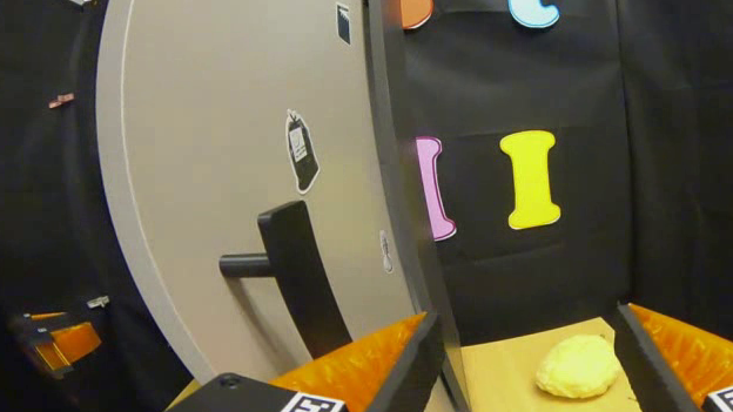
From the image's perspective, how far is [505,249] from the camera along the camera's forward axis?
40.81 inches

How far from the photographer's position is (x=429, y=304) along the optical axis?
0.456m

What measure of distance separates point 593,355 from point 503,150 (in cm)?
64.8

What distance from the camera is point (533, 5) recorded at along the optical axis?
0.844 metres

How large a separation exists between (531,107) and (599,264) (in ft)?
2.046

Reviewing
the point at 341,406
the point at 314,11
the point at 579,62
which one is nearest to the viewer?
the point at 341,406

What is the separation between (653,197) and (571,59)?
538 millimetres

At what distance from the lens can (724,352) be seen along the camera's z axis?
66mm

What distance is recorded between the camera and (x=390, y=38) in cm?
44.2

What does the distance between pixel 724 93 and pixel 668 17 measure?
0.298 meters

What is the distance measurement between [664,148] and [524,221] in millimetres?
471

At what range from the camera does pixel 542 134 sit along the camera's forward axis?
0.941 meters

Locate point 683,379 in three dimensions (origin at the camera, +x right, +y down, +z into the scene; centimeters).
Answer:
(7.7, 6.2, 6.7)

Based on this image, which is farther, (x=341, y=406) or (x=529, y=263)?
(x=529, y=263)

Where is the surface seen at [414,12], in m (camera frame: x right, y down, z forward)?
(0.090, -0.569, 0.863)

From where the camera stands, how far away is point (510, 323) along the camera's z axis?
110.1cm

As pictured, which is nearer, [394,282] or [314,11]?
[314,11]

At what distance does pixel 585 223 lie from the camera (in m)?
0.995

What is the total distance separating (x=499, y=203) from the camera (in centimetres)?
100.1

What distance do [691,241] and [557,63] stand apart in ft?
2.289

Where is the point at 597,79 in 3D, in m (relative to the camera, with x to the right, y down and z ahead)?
(0.658, -0.419, 0.879)

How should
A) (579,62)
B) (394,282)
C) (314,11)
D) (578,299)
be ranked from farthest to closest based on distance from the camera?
(578,299) → (579,62) → (394,282) → (314,11)

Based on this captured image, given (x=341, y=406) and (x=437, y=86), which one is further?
(x=437, y=86)
